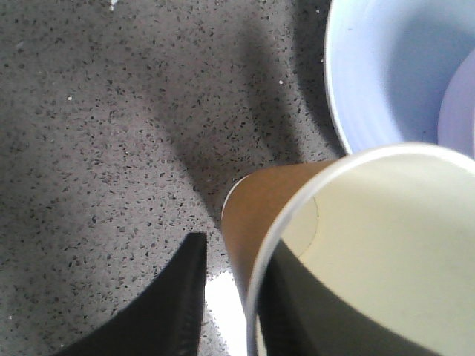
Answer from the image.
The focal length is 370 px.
In the camera picture, the vertical way to aim at the bowl at x=395, y=52 is up.
The lateral shift required before the jaws line up with the bowl at x=395, y=52 is 3.7 inches to the right.
The remaining forward travel before the fingers are even with the bowl at x=395, y=52 is 4.6 inches.
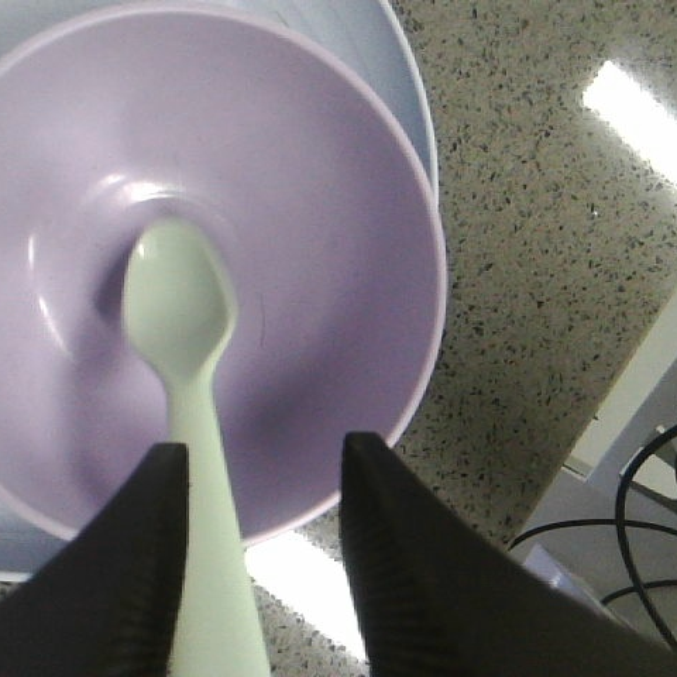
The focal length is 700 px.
In the camera picture, the vertical way to aim at the lavender bowl is up.
The lateral shift required before the jaws line up with the spoon is 1.0 inches to the left.
The remaining forward travel before the fingers are even with the spoon is 3.3 inches.
